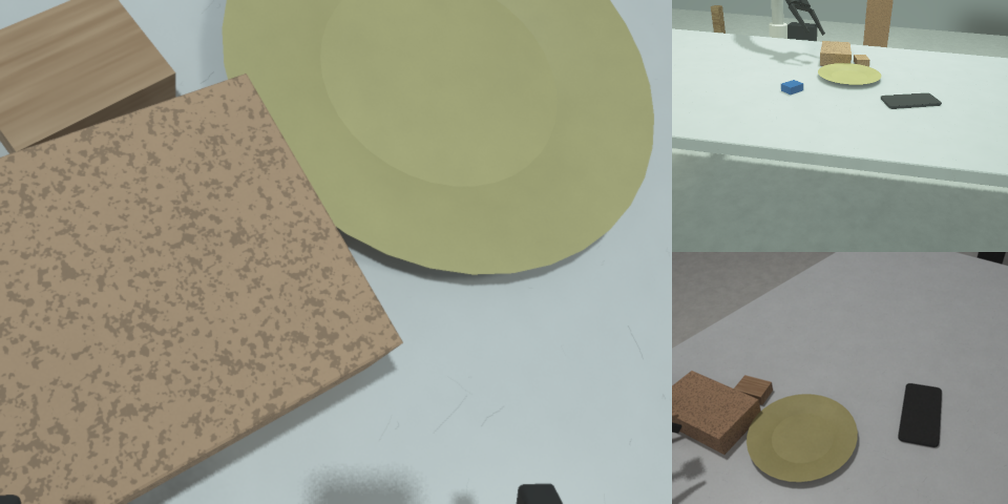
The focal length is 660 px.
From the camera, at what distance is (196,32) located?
0.917 feet

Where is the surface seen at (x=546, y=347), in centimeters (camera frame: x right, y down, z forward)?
(8.5, 3.8, 26.5)

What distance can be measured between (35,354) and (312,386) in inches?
3.01

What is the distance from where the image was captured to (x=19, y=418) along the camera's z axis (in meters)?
0.172

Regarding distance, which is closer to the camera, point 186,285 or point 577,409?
point 186,285

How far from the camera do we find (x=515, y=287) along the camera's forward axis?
0.271 metres

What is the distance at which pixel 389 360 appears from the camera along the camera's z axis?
248mm

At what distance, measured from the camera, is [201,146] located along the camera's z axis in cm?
21.1

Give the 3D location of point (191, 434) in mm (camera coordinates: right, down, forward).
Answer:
(-40, 50, 180)

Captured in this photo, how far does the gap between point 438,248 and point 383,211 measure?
2.5 centimetres

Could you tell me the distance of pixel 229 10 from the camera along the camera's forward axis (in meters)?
0.270

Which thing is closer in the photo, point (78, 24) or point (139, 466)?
point (139, 466)

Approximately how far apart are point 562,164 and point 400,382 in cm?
12.3

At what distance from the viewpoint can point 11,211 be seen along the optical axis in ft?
0.624

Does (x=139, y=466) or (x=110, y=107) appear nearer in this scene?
(x=139, y=466)

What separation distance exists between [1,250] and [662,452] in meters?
0.249

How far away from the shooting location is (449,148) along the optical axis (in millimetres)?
283

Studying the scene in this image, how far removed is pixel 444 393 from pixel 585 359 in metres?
0.064

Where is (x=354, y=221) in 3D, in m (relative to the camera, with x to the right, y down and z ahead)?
(0.007, -0.011, 0.249)

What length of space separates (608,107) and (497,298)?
11.0cm

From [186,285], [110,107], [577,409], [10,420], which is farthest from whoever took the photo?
[577,409]

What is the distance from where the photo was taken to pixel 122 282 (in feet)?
0.624

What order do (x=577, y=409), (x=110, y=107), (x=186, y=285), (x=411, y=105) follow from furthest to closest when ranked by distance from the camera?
(x=411, y=105)
(x=577, y=409)
(x=110, y=107)
(x=186, y=285)
